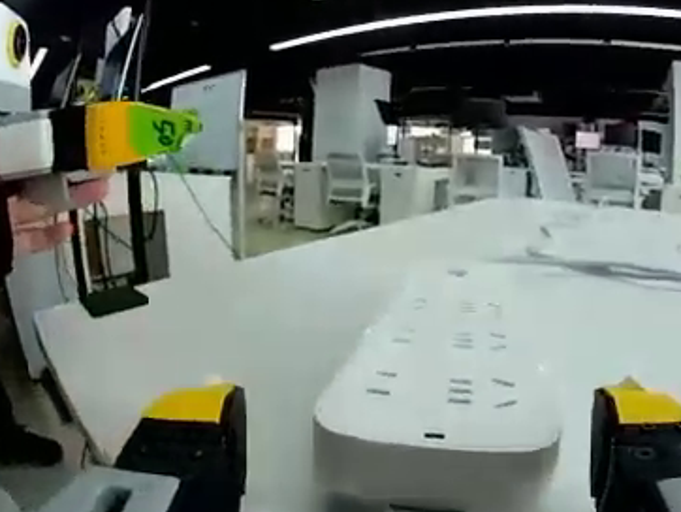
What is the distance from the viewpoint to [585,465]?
11.4 centimetres

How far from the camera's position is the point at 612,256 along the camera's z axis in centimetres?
42.0

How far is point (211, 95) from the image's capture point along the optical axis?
2.389m

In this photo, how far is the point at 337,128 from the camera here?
5783 mm

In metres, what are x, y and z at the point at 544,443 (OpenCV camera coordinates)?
(0.051, 0.052, 0.088)

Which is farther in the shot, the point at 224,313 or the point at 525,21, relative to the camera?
the point at 525,21

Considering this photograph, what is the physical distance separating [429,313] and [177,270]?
185.5cm

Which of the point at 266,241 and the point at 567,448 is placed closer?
the point at 567,448

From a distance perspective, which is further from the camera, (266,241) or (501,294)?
(266,241)

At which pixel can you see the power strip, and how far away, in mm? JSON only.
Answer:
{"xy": [448, 386], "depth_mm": 123}

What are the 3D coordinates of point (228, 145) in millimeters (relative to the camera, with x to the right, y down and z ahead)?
(-709, -653, 2317)

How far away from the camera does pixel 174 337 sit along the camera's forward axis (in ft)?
0.782

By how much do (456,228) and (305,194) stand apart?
4.012 meters

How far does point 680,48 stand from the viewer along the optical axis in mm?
3324

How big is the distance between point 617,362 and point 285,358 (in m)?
0.193

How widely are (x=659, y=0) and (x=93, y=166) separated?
499.6 cm

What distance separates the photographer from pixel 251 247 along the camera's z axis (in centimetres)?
376.7

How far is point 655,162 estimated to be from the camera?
4629 mm
